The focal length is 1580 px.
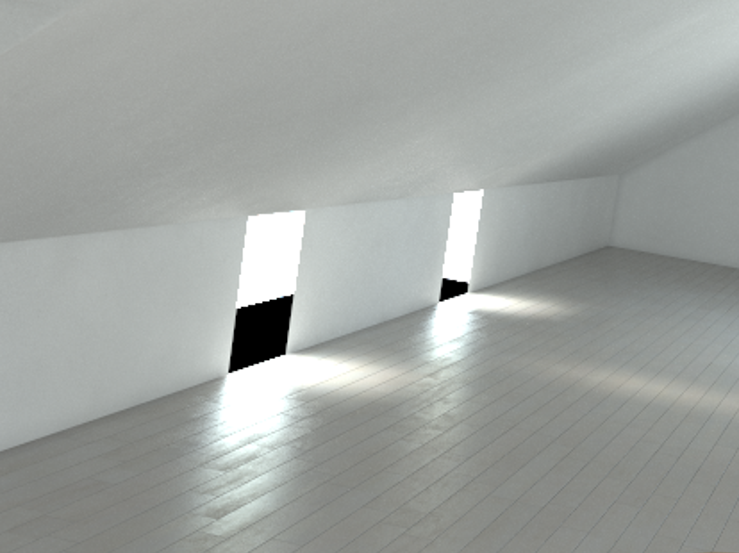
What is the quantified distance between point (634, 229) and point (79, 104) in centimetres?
1506

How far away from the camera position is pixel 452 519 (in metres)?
6.69

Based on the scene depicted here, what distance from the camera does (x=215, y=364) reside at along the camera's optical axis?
883cm

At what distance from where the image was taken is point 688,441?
349 inches

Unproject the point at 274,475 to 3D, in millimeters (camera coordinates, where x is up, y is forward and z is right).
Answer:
(-876, 7039, -415)

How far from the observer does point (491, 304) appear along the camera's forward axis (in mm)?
13192

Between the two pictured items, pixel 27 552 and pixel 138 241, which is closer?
pixel 27 552

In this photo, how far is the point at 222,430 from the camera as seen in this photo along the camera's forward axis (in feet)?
25.3

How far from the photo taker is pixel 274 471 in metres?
7.09

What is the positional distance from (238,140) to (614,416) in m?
3.48

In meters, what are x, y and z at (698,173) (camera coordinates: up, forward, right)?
(1.27, 19.27, 4.06)

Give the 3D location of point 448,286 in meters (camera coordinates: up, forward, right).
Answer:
(-0.13, 20.19, 1.02)

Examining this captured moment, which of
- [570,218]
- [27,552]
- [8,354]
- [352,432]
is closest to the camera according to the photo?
[27,552]

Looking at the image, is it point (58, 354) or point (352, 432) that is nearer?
point (58, 354)

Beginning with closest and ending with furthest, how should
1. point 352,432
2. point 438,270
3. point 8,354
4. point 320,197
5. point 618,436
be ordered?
point 8,354 → point 352,432 → point 618,436 → point 320,197 → point 438,270

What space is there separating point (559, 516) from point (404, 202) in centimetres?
486

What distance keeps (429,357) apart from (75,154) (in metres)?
4.94

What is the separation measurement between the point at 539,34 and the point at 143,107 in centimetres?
276

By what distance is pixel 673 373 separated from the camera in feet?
36.2

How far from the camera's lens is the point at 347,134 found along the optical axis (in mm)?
7894

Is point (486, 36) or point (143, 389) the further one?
point (143, 389)

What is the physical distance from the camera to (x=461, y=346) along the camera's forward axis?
10.9 meters

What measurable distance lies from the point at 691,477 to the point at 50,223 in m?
3.47
